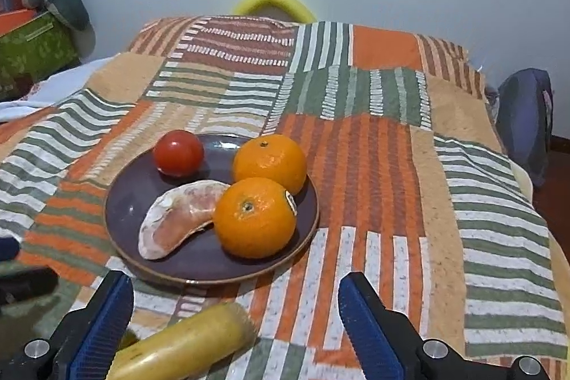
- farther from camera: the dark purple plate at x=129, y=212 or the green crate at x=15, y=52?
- the green crate
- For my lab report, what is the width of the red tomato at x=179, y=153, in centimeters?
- 4.9 cm
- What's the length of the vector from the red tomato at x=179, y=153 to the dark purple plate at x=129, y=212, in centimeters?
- 7.3 cm
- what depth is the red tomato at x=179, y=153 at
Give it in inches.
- 13.2 in
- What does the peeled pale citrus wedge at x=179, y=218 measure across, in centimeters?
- 4.3 cm
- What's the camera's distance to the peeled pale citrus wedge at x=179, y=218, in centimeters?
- 29.5 cm
